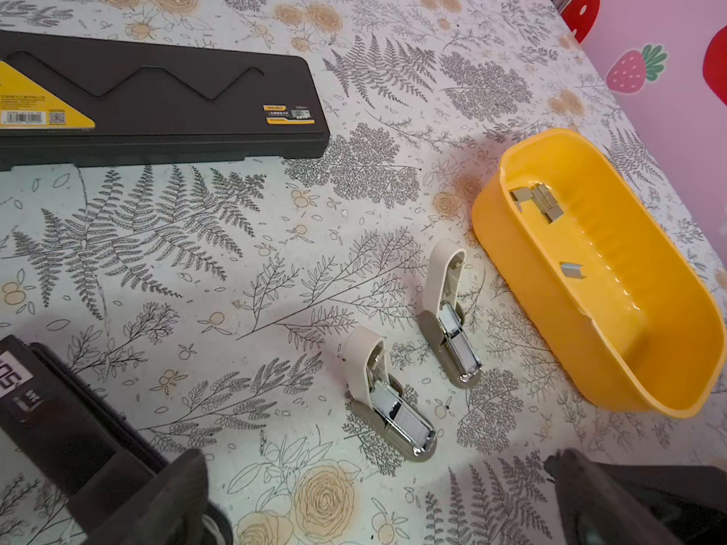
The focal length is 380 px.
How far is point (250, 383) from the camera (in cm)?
24.1
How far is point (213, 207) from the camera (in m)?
0.279
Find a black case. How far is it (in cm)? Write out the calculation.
Position in the image: (170, 102)
Endpoints: (114, 164), (124, 42)
Span in pixels = √((124 - 114)² + (164 - 42)²) = 122 px
Physical span ≈ 9.0 cm
Distance = focal length · physical span / span in pixels = 380 · 9.0 / 122 = 28.0 cm
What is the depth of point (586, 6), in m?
0.684
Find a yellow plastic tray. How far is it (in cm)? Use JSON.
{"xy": [628, 325], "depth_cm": 39.2}
